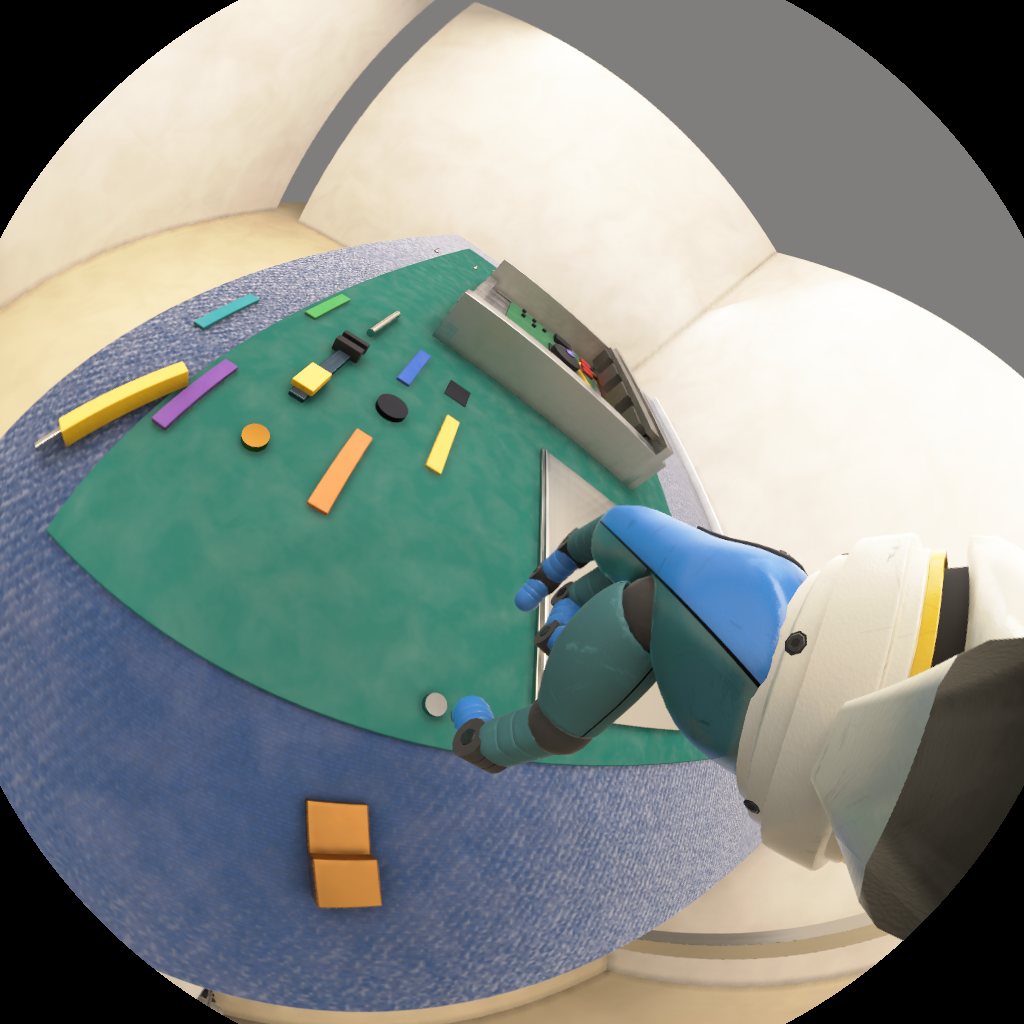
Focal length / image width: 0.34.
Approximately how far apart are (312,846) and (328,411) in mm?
442

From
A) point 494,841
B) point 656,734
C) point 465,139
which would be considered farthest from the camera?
point 465,139

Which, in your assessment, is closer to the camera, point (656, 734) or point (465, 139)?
point (656, 734)

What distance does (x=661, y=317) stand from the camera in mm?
2538

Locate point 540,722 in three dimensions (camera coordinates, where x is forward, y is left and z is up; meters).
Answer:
(0.090, -0.008, -0.062)

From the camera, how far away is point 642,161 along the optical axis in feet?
5.157

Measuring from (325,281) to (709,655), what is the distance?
0.785m

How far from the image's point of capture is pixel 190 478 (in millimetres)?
222

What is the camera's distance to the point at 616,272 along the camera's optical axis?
2.315m

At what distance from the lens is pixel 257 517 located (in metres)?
0.259

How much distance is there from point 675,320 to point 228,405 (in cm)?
325.7

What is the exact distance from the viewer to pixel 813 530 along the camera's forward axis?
1078 millimetres

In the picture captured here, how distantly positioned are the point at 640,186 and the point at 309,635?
323.1cm

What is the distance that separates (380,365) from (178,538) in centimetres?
39.4

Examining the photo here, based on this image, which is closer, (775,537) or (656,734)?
(656,734)

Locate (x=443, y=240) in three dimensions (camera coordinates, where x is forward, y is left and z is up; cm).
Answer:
(130.7, 32.9, 130.4)

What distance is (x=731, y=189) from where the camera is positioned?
1.555 meters

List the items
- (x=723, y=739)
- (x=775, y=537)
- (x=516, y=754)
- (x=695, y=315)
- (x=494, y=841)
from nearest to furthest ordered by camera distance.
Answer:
(x=723, y=739) < (x=516, y=754) < (x=494, y=841) < (x=775, y=537) < (x=695, y=315)

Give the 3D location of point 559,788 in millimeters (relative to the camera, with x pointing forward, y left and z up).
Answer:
(305, -53, -310)

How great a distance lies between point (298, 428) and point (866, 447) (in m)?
1.904

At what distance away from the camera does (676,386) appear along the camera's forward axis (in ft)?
7.603

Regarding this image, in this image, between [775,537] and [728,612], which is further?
[775,537]

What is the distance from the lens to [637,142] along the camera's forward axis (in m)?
1.452
